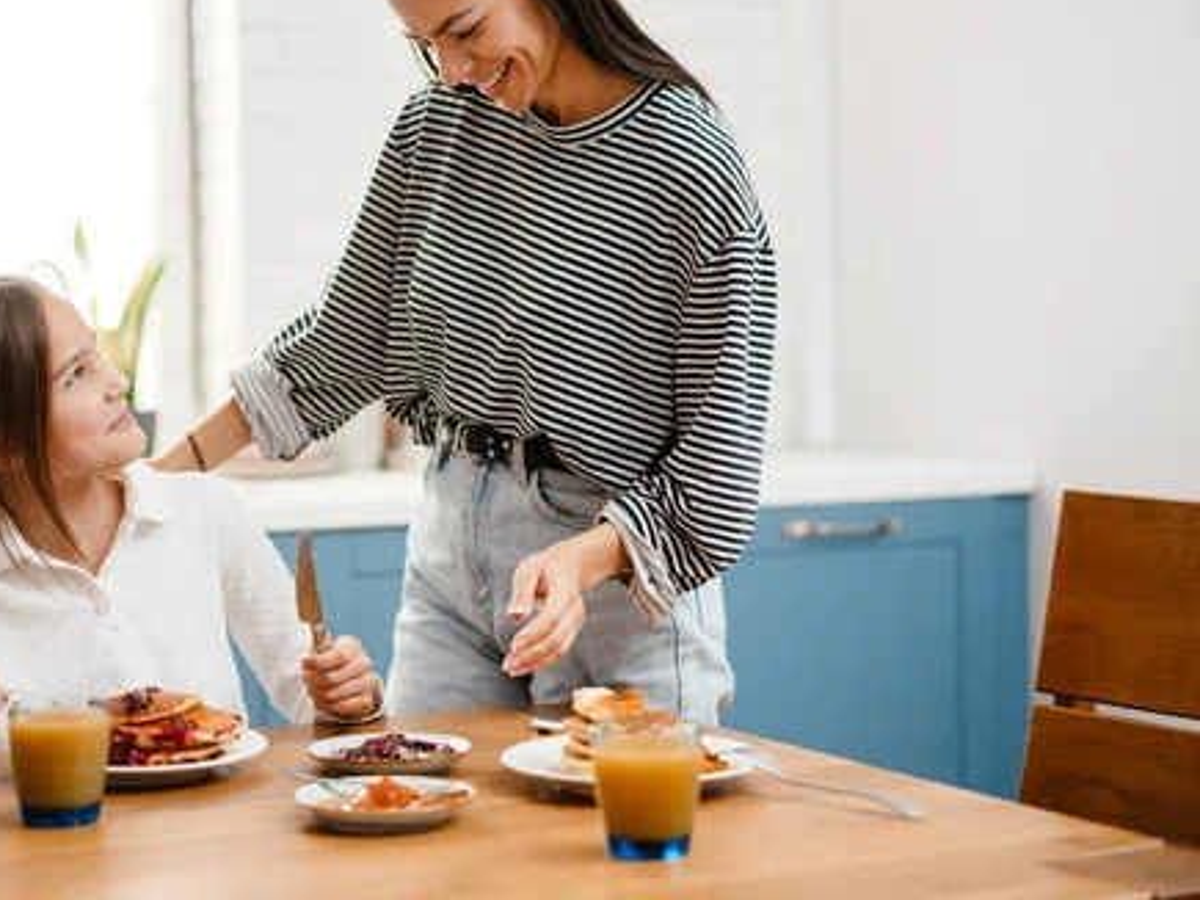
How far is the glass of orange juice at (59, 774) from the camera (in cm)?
159.3
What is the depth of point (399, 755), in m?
1.770
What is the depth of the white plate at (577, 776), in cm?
171.9
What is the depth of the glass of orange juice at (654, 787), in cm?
146.8
